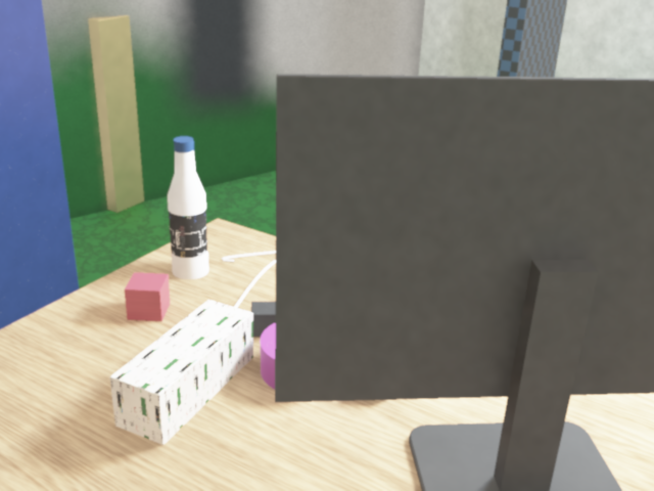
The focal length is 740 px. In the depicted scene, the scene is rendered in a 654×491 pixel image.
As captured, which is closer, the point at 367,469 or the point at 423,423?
the point at 367,469

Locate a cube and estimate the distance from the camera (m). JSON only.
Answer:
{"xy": [147, 297], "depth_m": 1.082}

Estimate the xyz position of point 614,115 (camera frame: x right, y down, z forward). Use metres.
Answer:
(0.251, -0.114, 0.648)

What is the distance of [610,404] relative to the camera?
0.962m

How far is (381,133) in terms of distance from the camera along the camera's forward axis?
637 mm

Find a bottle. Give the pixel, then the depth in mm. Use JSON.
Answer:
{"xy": [187, 215], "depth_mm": 1168}

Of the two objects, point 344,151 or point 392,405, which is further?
point 392,405

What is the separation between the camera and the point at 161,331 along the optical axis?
3.530ft

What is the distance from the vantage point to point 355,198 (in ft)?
2.173

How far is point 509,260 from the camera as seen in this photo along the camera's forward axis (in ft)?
2.311

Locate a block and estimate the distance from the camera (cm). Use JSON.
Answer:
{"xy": [263, 315], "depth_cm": 105.7}

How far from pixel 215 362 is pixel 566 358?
428 mm

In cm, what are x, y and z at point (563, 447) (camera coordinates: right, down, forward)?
(27.7, 23.7, 87.0)

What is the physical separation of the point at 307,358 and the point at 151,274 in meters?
0.463

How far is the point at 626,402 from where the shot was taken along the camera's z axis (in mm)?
967

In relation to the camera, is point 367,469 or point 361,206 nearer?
point 361,206

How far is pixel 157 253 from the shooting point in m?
1.300

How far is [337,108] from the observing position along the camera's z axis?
0.624 meters

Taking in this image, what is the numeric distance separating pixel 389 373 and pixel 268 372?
10.08 inches

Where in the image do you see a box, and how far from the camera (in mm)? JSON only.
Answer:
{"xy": [182, 371], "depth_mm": 869}

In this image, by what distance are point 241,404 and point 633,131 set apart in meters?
0.558
